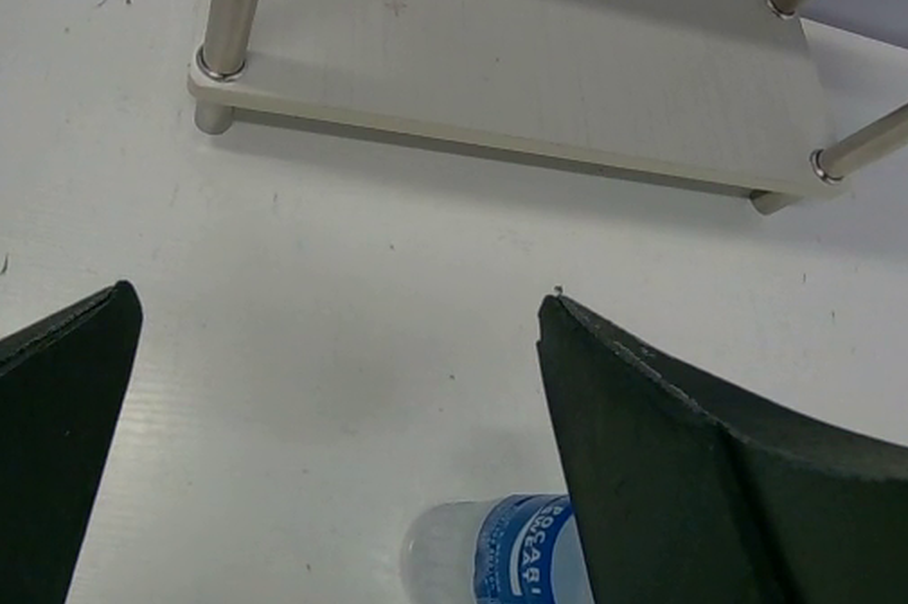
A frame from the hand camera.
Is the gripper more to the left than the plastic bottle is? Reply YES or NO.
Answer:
YES
